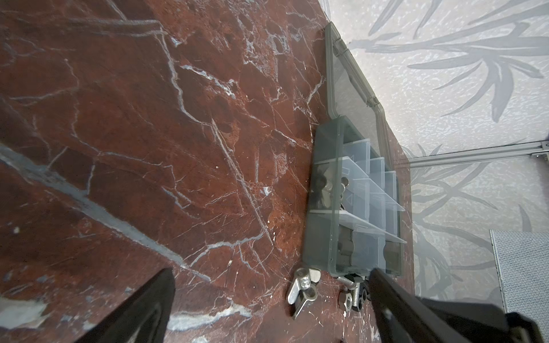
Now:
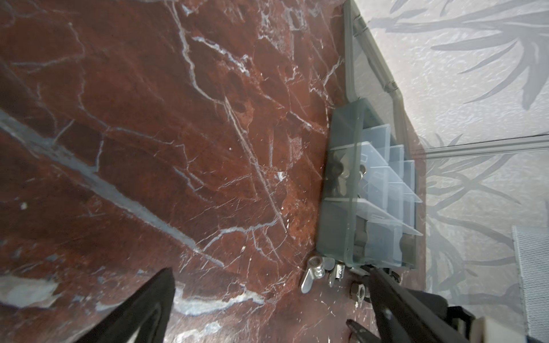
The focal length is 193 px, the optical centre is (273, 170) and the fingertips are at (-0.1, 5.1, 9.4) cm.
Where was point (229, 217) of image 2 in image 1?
[216, 232]
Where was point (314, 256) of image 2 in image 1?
[301, 267]
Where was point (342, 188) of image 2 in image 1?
[326, 200]
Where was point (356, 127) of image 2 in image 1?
[337, 142]
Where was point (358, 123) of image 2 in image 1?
[339, 139]
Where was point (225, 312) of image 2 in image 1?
[212, 326]
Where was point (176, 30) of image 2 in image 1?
[165, 60]
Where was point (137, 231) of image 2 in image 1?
[125, 249]
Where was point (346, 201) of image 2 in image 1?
[330, 213]
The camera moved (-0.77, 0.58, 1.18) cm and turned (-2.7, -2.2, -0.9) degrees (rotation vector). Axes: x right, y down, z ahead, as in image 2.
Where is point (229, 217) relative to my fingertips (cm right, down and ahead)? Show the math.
In image 1: (216, 232)
Lens distortion: small
With the camera's turn undone = (216, 232) rotated by (2.7, 2.2, 0.9) degrees = (224, 221)
Shift in x = 224 - 229 = -5 px, too small to triangulate
Depth by eye ≈ 16.6 cm
Right of the camera ≈ -3.8 cm
Down from the camera ≈ 3.7 cm
From the fingertips = (right, down, depth) - fingertips = (-3.8, 3.7, 16.6) - (-0.1, 5.1, 9.4) = (-3.7, -1.4, 7.2) cm
Would the fingertips close on that exact spot? no
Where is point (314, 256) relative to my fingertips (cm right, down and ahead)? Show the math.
In image 1: (301, 267)
Lens distortion: small
With the camera's turn undone = (301, 267) rotated by (2.7, 2.2, 0.9) degrees = (306, 257)
Shift in x = 306 - 314 = -8 px, too small to triangulate
Depth by eye ≈ 23.3 cm
Right of the camera ≈ 4.9 cm
Down from the camera ≈ 9.7 cm
From the fingertips = (right, down, depth) - fingertips = (4.9, 9.7, 23.3) - (-0.1, 5.1, 9.4) = (5.0, 4.6, 13.9) cm
Would the fingertips close on that exact spot? no
